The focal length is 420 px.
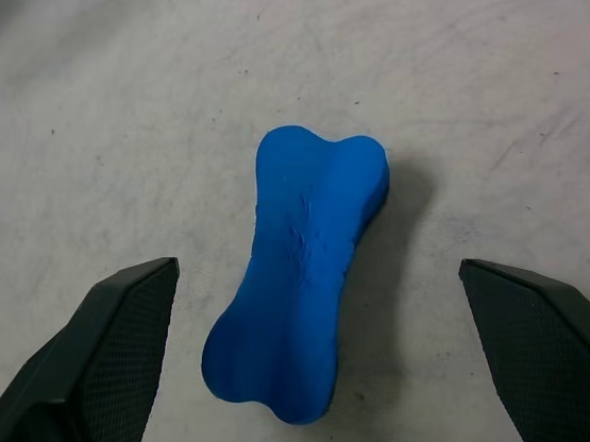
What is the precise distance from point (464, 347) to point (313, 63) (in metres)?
0.106

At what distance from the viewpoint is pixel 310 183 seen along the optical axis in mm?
114

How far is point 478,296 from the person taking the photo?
94mm

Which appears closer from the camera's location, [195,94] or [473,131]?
[473,131]

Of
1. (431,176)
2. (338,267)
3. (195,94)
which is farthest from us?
(195,94)

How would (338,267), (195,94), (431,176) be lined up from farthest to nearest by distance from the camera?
(195,94) > (431,176) > (338,267)

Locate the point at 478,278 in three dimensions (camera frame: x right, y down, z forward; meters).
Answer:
(0.041, 0.013, 0.094)

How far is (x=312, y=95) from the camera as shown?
14.8 centimetres

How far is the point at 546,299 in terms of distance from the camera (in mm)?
74

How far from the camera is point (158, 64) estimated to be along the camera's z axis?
17.7 cm

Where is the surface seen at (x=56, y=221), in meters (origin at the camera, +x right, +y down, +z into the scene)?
(-0.102, 0.000, 0.173)

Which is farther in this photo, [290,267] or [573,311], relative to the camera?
[290,267]

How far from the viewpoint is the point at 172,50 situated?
176 millimetres

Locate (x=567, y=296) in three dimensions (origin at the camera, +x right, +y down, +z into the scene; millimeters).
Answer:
(47, 13, 74)

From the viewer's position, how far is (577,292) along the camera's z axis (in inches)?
2.98

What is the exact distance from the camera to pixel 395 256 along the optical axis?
0.118m

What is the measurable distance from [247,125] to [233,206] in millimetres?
32

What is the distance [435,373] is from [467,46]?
100mm

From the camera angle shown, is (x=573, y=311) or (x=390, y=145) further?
(x=390, y=145)

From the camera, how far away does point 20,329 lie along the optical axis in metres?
0.162

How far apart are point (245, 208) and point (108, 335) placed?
8.6 cm

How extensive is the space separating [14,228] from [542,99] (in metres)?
0.208
